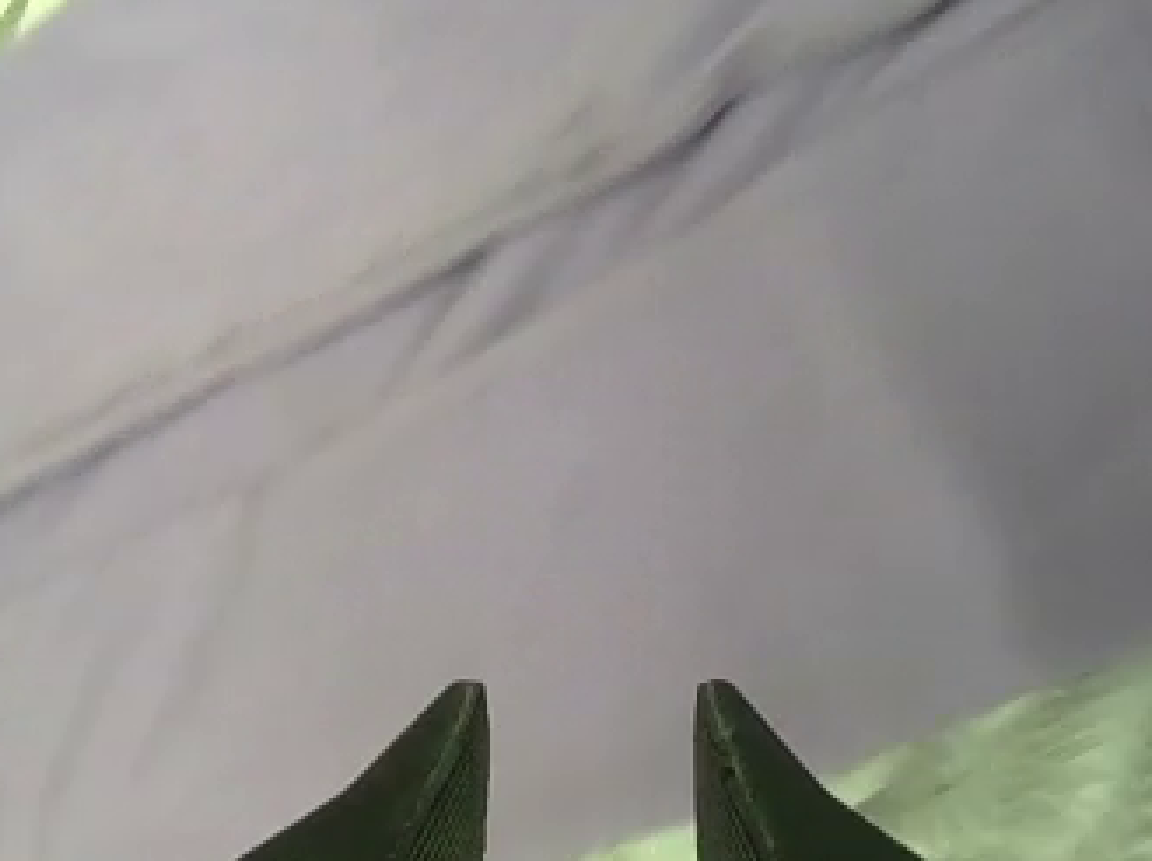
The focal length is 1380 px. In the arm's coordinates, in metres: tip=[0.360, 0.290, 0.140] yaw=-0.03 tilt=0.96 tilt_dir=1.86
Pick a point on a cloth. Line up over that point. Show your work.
Cloth: at (954, 194)
Where the gripper would land: (865, 644)
Gap right in the image ≈ 0.019 m
Gap up in the image ≈ 0.084 m
Image right, in the arm's axes = (cos(yaw), sin(yaw)) = (cos(-0.03), sin(-0.03)) = (1.000, -0.030)
Image up, in the arm's axes = (-sin(yaw), cos(yaw)) = (0.030, 1.000)
Move = gap right × image right + gap up × image up = 0.019 × (1.000, -0.030) + 0.084 × (0.030, 1.000) = (0.022, 0.083) m
New position = tip + move = (0.360, 0.290) + (0.022, 0.083) = (0.382, 0.373) m
Length of the move = √(0.022² + 0.083²) = 0.086 m
Already lined up (within 0.02 m)? 0.086 ≥ 0.02, so no
